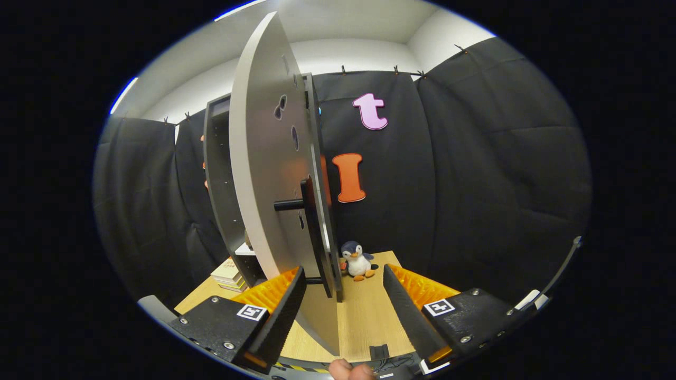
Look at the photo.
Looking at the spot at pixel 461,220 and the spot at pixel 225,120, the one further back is the spot at pixel 461,220.
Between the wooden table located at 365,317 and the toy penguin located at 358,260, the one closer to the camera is the wooden table.
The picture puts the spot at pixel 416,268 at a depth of 1032 millimetres.
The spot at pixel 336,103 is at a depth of 860 millimetres.
